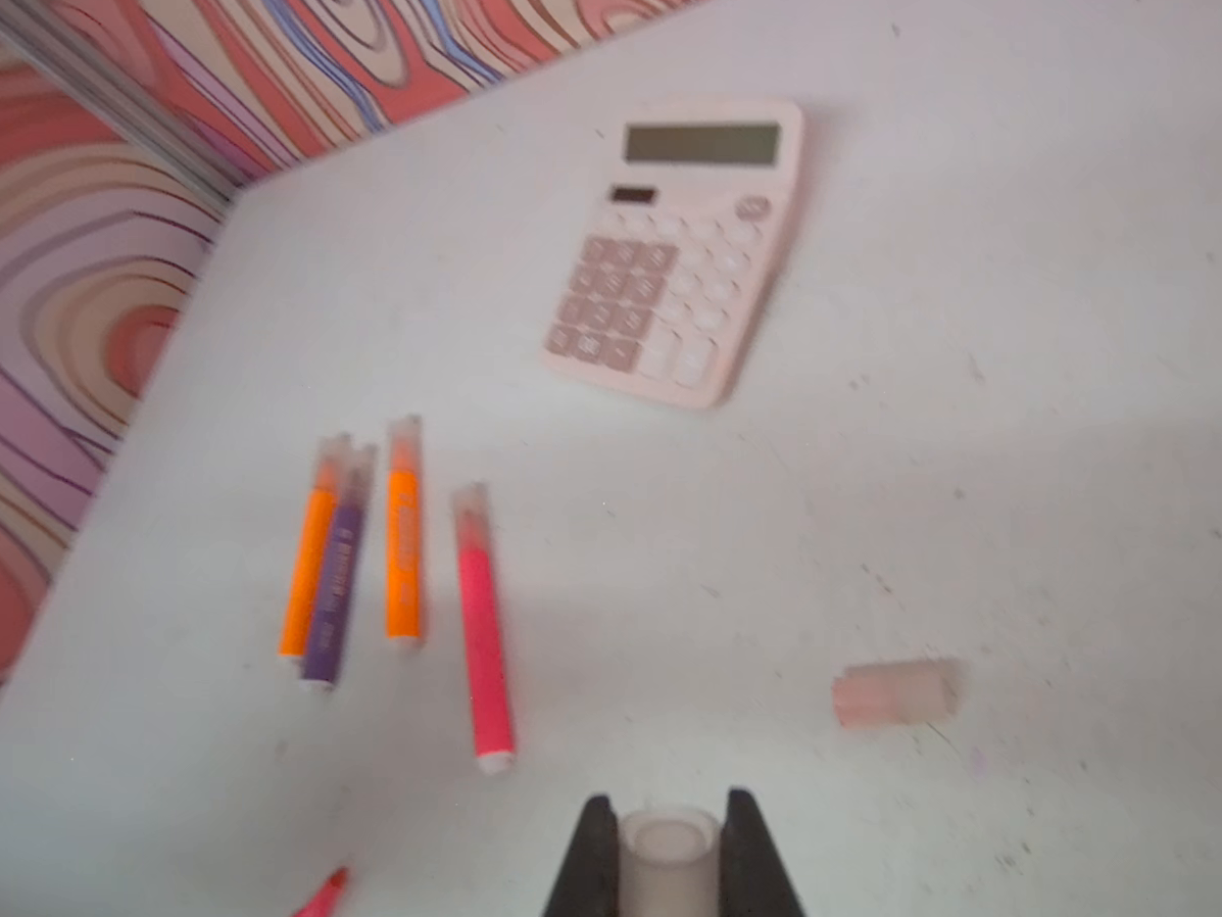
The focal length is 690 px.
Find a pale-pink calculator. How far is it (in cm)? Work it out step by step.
Pixel: (681, 255)
Edges: (632, 394), (731, 101)
Span in pixels = sqrt((731 - 632)^2 + (394 - 101)^2) = 309 px
Actual span ≈ 14.8 cm
Distance from the camera = focal length * actual span / span in pixels = 690 * 14.8 / 309 = 33.0 cm
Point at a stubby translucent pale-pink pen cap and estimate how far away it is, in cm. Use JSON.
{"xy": [671, 899], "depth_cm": 8.6}
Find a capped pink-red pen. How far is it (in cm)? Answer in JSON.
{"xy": [487, 648], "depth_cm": 31.4}
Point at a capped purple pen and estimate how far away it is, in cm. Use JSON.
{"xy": [334, 582], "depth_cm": 38.0}
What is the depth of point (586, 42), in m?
0.55
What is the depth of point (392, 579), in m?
0.35
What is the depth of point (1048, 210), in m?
0.29
